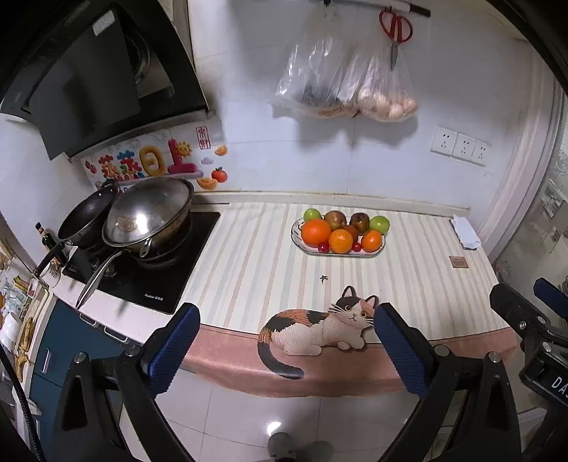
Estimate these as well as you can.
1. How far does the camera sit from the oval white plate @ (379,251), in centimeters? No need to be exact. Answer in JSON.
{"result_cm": 59}
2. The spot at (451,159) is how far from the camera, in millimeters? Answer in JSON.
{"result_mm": 532}
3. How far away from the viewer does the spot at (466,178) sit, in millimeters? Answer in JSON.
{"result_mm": 565}
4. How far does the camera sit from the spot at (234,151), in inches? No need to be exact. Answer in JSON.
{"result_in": 26}
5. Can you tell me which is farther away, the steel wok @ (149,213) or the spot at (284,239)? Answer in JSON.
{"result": "spot at (284,239)"}
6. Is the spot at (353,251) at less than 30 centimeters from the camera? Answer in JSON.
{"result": false}
